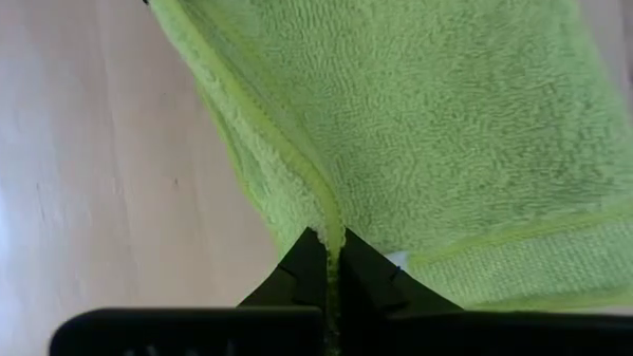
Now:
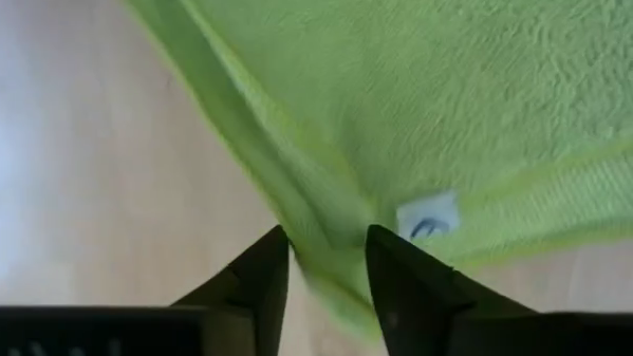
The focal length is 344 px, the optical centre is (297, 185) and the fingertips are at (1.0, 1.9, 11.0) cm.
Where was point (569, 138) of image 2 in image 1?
[501, 217]
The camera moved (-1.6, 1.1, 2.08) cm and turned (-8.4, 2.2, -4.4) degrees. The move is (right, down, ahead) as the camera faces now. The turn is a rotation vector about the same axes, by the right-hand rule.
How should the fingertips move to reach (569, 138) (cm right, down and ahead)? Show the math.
Same point in image 1: (501, 217)
Lens distortion: small
Corrected for the turn = (501, 217) rotated by (8.4, -2.2, 4.4) degrees = (481, 181)
Parallax in x = 481 - 569 = -88 px
Pixels from centre = 481 - 297 = 184 px
Depth = (focal length · move right - pixels from centre · move ahead) / parallax = (344 · (-1.6) - 184 · 2.08) / (-88) = (-550.4 - 382.72) / (-88) = -933.12 / (-88) = 10.6 cm
Right of the camera = (x - centre x) · depth / focal length = (569 - 297) · 10.6 / 344 = 8.4 cm
Down from the camera = (y - centre y) · depth / focal length = (138 - 185) · 10.6 / 344 = -1.4 cm
From the fingertips = (right, down, depth) - fingertips = (8.4, -1.4, 10.6) - (1.0, 1.9, 11.0) = (7.4, -3.3, -0.4) cm
Between the fingers? no
